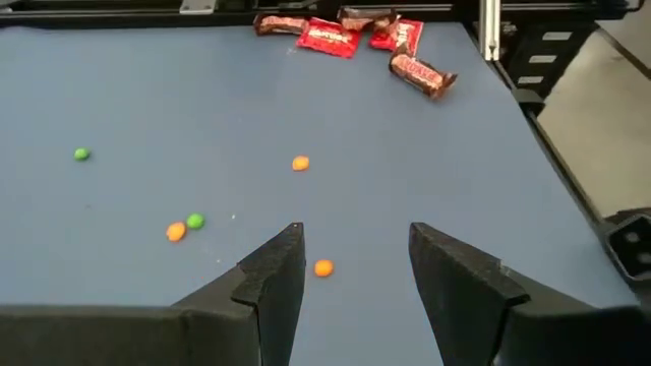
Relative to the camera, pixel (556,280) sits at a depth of 27.3 centimetres.
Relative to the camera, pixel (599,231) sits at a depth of 29.8 centimetres.
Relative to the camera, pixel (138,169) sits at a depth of 33.6 centimetres.
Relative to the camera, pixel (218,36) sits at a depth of 48.8 centimetres.
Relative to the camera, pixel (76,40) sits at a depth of 47.4 centimetres.
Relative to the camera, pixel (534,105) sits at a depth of 40.9 centimetres.
